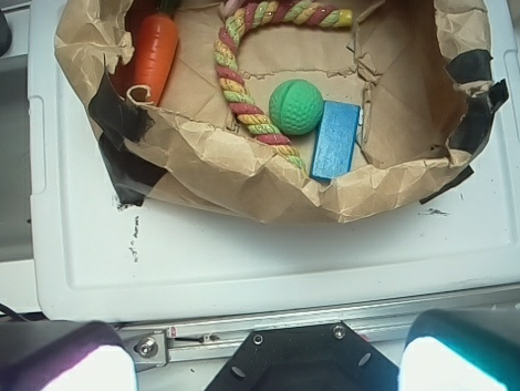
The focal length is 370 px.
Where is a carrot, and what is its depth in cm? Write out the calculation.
Location: (155, 49)
Edges: (138, 33), (177, 42)
Apparent size = √((177 − 138)² + (42 − 33)²) = 40 px
Physical size ≈ 3.1 cm
Distance = focal length × physical size ÷ apparent size = 370 × 3.1 ÷ 40 = 28.7 cm
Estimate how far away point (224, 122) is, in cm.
29.7
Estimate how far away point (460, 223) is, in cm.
29.6
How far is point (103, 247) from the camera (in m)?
0.299
